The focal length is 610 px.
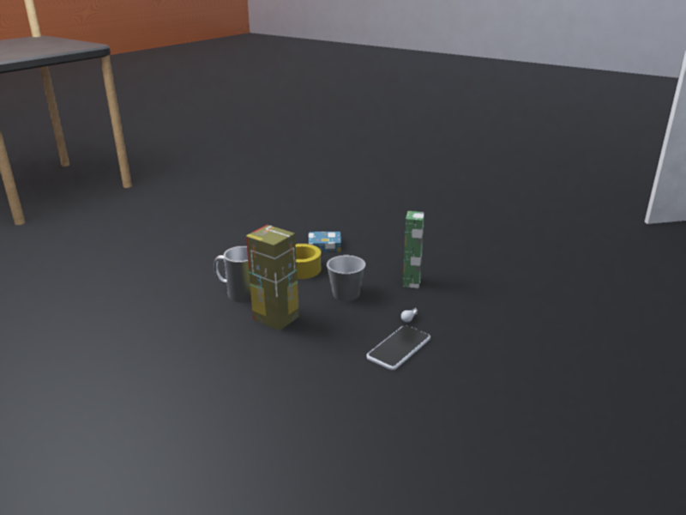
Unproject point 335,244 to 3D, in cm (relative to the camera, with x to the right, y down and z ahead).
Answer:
(-2.0, -3.6, 164.8)

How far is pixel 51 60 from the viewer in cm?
176.6

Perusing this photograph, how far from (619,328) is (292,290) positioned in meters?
0.709

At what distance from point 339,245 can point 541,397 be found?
2.309ft

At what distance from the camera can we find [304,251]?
1.588 m

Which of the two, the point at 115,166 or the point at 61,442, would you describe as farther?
the point at 115,166

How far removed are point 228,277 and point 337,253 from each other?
347 millimetres

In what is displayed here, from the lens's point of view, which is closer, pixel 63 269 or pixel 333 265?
pixel 333 265

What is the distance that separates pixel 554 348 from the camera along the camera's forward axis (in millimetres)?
1261

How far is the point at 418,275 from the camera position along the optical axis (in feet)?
4.811

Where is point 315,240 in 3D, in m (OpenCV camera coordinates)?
(-0.075, -0.045, 1.658)

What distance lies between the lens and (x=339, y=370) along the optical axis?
3.947 feet

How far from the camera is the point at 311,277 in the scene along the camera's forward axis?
1.533m

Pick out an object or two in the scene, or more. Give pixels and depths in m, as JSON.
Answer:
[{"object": "box", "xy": [326, 240], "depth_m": 1.658}, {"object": "cup", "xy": [346, 281], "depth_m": 1.399}, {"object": "mug", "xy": [236, 274], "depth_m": 1.397}, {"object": "phone", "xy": [398, 347], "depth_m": 1.256}]

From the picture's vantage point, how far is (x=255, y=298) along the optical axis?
1330 millimetres

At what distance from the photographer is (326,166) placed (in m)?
2.277

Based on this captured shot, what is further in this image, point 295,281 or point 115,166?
point 115,166

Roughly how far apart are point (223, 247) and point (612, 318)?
0.993 metres
